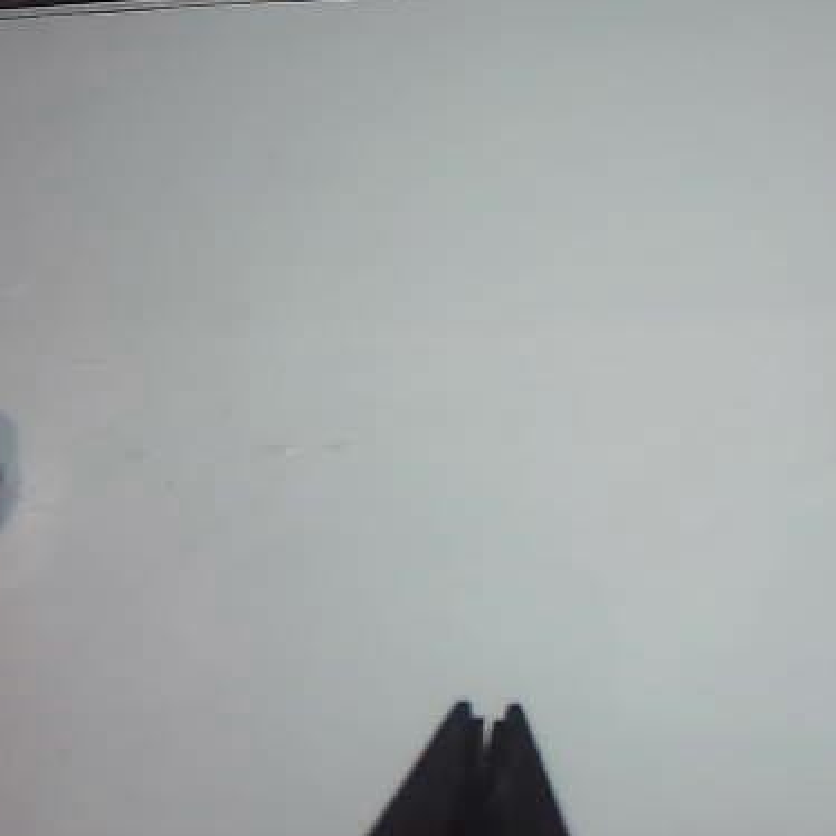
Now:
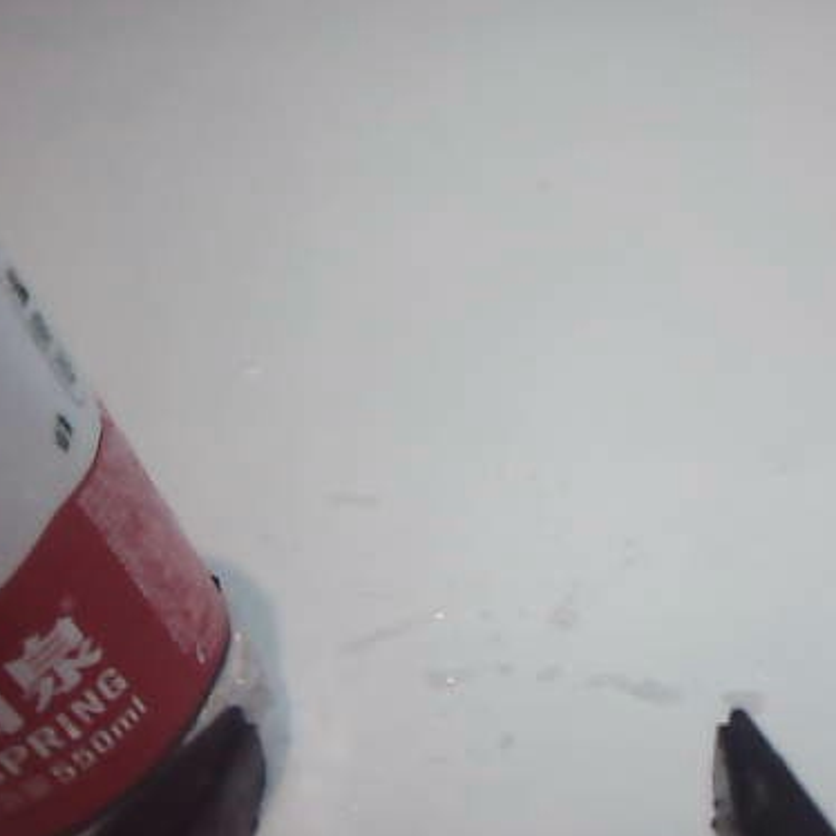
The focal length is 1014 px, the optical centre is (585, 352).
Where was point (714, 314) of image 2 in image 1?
[378, 233]
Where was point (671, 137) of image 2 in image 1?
[379, 120]
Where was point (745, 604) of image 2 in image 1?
[350, 397]
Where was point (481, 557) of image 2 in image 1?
[174, 387]
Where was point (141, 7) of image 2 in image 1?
out of view
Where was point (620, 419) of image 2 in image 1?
[293, 300]
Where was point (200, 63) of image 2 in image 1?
[7, 78]
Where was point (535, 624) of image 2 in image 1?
[204, 420]
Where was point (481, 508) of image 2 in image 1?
[180, 359]
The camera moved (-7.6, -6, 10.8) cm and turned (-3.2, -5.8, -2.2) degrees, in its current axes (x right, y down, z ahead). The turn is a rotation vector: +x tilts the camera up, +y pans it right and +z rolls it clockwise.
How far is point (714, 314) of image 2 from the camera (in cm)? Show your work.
In image 1: (378, 233)
Lens distortion: small
With the camera's turn undone = (378, 233) rotated by (3.2, 5.8, 2.2) degrees = (488, 171)
Parallax in x = 488 - 714 = -226 px
Pixels from centre = 488 - 585 = -97 px
Depth = (focal length · move right - pixels from centre · move ahead) / parallax = (1014 · (-7.6) - (-97) · 10.8) / (-226) = (-7706.4 - (-1047.6)) / (-226) = -6658.8 / (-226) = 29.5 cm
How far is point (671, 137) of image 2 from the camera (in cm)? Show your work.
In image 1: (379, 120)
Lens distortion: small
With the camera's turn undone = (379, 120) rotated by (3.2, 5.8, 2.2) degrees = (492, 58)
Parallax in x = 492 - 671 = -179 px
Pixels from centre = 492 - 585 = -93 px
Depth = (focal length · move right - pixels from centre · move ahead) / parallax = (1014 · (-7.6) - (-93) · 10.8) / (-179) = (-7706.4 - (-1004.4)) / (-179) = -6702 / (-179) = 37.4 cm
